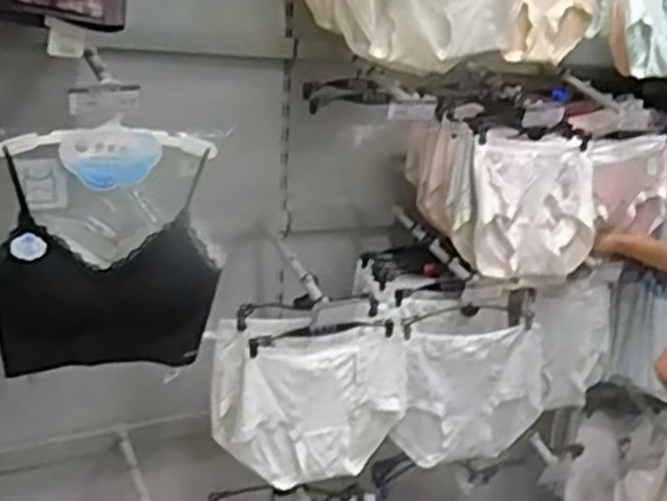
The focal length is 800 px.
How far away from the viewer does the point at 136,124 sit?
1.196 m

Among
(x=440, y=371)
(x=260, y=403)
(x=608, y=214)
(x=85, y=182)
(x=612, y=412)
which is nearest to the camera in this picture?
(x=85, y=182)

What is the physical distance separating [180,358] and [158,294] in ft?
0.352

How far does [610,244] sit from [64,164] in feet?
4.059

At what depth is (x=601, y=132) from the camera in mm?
1673

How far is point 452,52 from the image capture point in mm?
1430

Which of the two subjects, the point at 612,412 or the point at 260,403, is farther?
the point at 612,412

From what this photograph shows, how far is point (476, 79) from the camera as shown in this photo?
5.911 feet

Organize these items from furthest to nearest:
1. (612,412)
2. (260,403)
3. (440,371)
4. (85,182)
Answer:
(612,412)
(440,371)
(260,403)
(85,182)

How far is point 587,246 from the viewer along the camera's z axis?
1635 mm

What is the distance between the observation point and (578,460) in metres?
1.961

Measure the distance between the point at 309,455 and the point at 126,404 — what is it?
1.229 ft

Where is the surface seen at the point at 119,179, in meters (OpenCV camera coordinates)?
(-0.314, -0.106, 1.209)

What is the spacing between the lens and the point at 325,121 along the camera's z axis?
1.637 m

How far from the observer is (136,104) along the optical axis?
1.177 meters

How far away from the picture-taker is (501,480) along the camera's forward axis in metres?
2.131

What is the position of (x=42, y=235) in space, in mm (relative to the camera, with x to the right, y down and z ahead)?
(-412, -24, 1181)

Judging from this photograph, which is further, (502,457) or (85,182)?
(502,457)

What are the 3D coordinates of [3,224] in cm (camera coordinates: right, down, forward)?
(-44.5, -3.8, 113.0)

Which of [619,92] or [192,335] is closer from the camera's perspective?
[192,335]

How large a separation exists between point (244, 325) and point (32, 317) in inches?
15.10

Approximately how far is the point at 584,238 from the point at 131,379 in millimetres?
942

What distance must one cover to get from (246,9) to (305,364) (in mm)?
808
